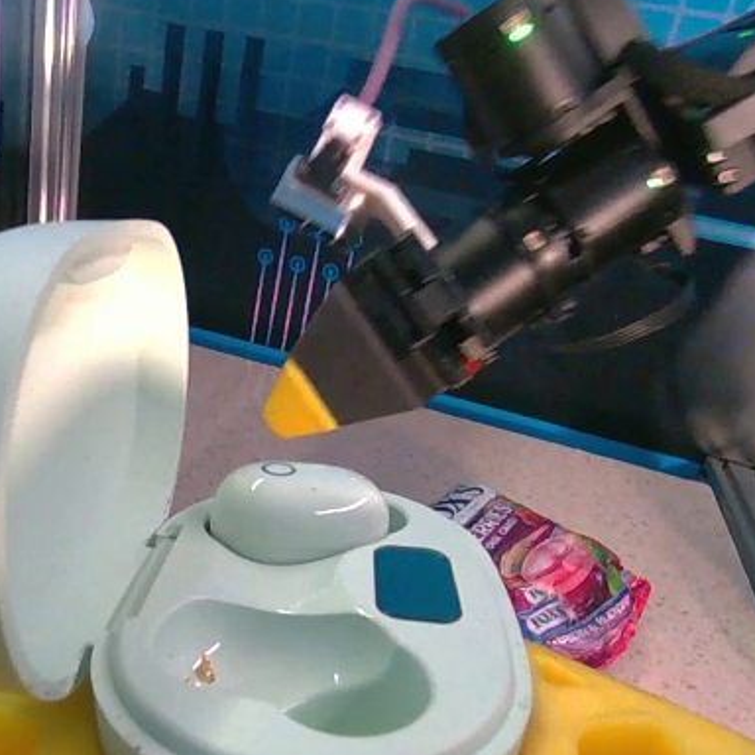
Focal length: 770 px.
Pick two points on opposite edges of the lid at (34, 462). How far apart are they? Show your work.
True size ~ 3.9 cm
Opposite edges: (13, 688), (58, 222)
Size in the image = sqrt((58 - 13)**2 + (688 - 222)**2) = 468 px
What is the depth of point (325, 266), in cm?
79.7
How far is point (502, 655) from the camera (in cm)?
6.9
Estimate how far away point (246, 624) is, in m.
0.072
